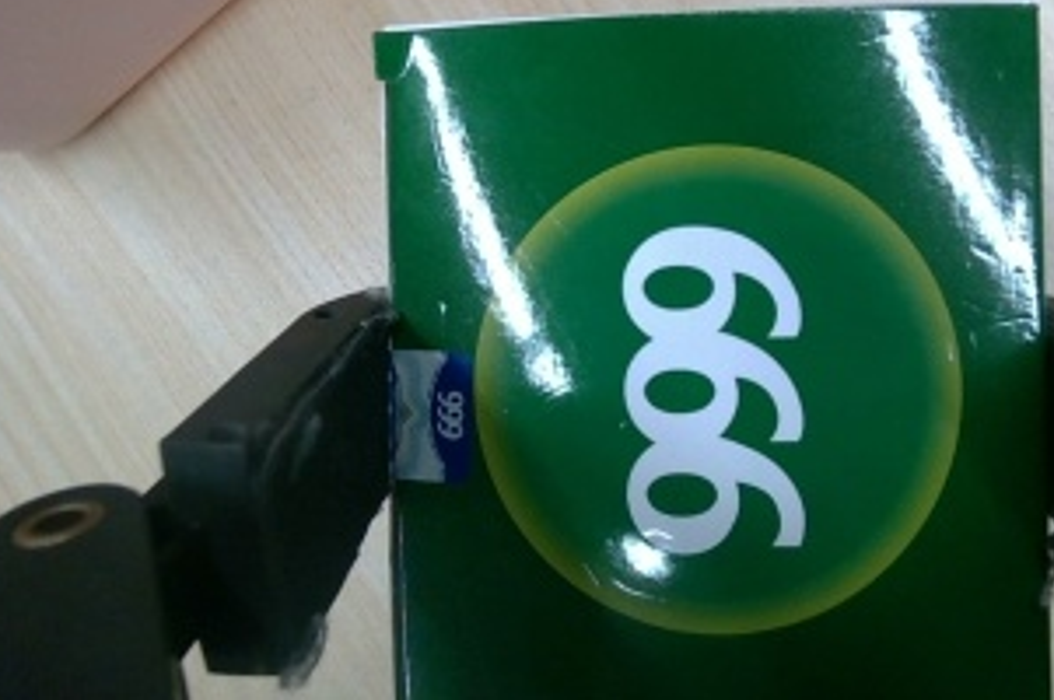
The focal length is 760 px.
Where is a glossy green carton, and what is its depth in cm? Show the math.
Position in the image: (719, 197)
Endpoints: (404, 363), (1041, 349)
Apparent size = √((1041 − 404)² + (363 − 349)²) = 637 px
True size ≈ 6.6 cm
Distance = focal length × true size / apparent size = 760 × 6.6 / 637 = 7.9 cm
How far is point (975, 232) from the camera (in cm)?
7.7
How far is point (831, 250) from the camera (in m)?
0.077
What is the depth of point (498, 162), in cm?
7.8
